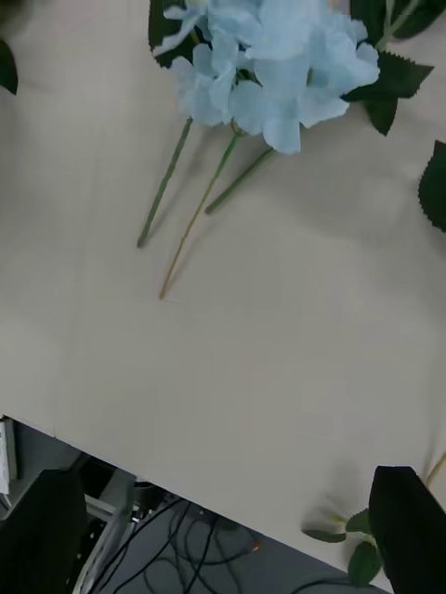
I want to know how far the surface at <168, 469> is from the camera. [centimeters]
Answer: The surface at <168, 469> sits about 41.1 centimeters away.
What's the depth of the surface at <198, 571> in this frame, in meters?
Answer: It's about 1.319 meters away.
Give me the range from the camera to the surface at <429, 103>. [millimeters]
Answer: The camera is 290 millimeters from the surface at <429, 103>.
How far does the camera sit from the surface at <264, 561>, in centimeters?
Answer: It's 124.8 centimeters away.
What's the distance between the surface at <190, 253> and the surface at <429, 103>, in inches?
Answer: I get 9.4 inches.
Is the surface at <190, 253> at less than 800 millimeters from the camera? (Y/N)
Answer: Y.
